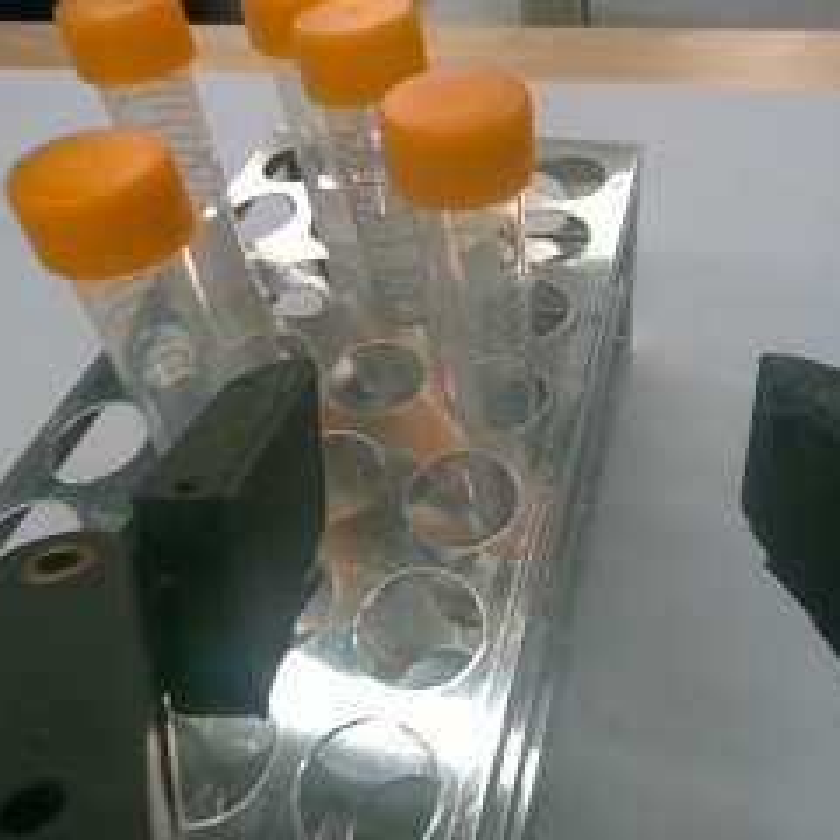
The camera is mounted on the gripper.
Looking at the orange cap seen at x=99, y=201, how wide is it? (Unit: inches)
about 0.8 in

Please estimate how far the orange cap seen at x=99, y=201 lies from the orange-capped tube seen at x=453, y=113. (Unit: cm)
about 4.5 cm

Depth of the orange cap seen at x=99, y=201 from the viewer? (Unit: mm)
about 92 mm

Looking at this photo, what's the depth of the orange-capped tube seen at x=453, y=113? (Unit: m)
about 0.097 m

